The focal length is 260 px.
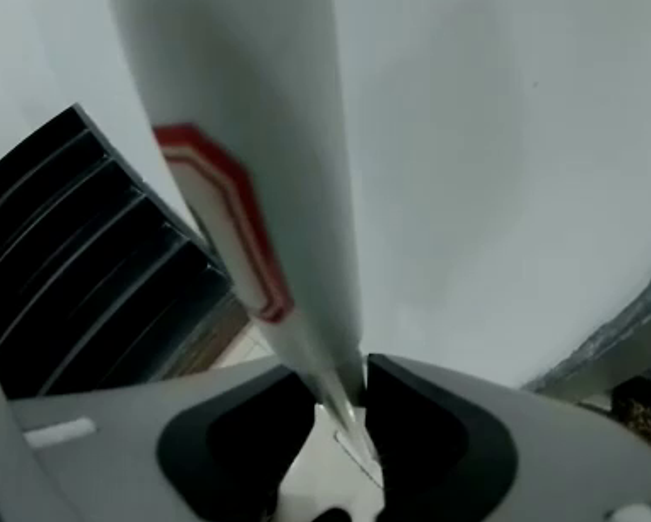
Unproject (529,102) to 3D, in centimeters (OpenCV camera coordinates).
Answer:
(13.9, -10.6, 12.3)

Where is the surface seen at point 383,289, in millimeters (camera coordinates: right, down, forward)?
(78, 40, 343)

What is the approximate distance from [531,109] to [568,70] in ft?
0.123

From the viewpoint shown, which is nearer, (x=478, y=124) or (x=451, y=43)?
(x=451, y=43)

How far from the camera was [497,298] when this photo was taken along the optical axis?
9.95 inches

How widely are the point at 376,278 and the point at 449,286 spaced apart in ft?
0.310

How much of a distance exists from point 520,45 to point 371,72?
11.6cm

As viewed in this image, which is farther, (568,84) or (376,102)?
(376,102)

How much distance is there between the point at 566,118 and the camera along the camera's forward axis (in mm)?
113

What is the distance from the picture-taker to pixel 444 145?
0.182 m

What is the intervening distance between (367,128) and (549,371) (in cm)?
40.4

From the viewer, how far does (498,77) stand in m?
0.125

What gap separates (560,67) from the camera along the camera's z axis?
0.095m

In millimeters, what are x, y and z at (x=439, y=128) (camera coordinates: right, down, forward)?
(90, -105, 175)

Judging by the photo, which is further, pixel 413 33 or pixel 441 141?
pixel 441 141

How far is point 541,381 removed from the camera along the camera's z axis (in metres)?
0.299

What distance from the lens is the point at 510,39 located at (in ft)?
0.337

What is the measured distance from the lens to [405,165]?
21.3cm

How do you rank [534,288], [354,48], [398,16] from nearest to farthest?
1. [398,16]
2. [354,48]
3. [534,288]

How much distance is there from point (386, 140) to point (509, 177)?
0.110m

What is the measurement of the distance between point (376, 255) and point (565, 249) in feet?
0.657

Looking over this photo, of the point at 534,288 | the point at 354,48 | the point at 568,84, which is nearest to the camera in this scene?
the point at 568,84

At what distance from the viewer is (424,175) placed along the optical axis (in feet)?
0.688
